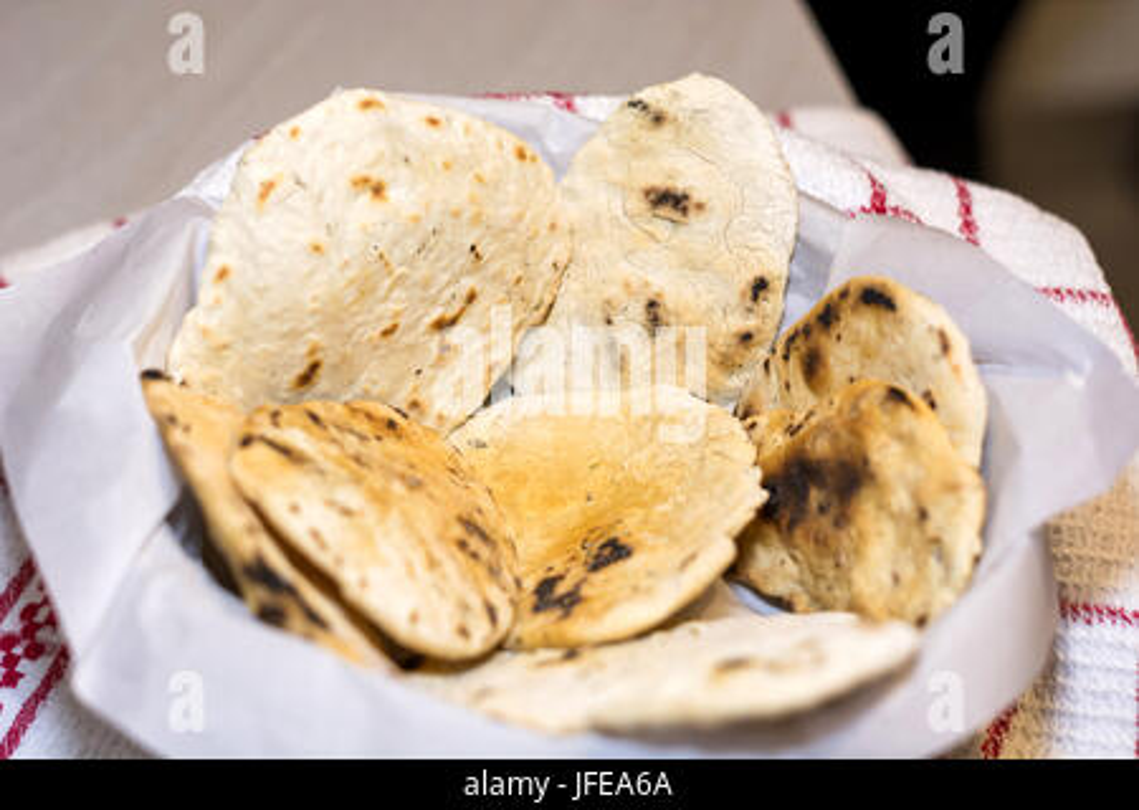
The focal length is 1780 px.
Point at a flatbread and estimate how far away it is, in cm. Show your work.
Position in the image: (684, 674)
Edge pixels: (416, 684), (912, 649)
Apparent size = sqrt((912 - 416)^2 + (684 - 649)^2) = 497 px
True size: about 13.0 cm
Distance from the camera = focal length * true size / apparent size = 1780 * 13.0 / 497 = 46.6 cm
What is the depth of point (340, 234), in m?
0.546
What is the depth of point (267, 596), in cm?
47.1
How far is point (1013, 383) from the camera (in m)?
0.538
